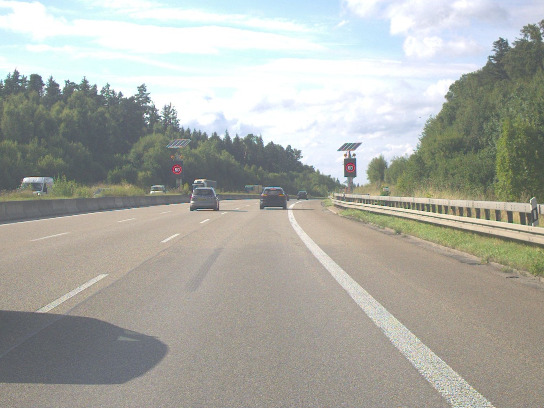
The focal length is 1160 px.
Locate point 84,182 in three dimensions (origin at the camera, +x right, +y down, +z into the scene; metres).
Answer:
(-11.58, -1.32, 71.94)

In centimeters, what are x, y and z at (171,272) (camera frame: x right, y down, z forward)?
(-175, 119, 2032)

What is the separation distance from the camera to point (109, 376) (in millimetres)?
9443

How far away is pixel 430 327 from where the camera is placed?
12701 millimetres

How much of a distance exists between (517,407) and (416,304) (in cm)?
711

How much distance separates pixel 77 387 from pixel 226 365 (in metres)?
1.63

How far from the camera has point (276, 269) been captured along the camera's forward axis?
21.4 metres

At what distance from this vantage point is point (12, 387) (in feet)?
28.7

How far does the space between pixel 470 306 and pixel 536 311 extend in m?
0.94

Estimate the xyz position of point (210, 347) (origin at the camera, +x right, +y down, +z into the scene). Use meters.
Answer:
(-0.58, 1.36, 11.09)

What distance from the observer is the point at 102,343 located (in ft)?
36.9

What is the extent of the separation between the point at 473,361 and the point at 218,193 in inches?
2531

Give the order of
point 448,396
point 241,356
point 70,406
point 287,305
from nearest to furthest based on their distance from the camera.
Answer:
point 70,406
point 448,396
point 241,356
point 287,305

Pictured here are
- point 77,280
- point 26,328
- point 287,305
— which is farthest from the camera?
point 77,280

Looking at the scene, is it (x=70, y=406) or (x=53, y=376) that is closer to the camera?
(x=70, y=406)

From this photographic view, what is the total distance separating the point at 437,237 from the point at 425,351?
2208cm

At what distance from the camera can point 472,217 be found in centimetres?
3024

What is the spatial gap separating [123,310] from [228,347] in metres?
3.46

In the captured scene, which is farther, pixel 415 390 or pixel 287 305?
pixel 287 305

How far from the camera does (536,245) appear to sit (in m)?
24.5

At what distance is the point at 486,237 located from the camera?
2931 centimetres

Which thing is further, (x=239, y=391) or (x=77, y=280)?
(x=77, y=280)

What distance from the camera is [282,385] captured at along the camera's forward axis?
8977 millimetres
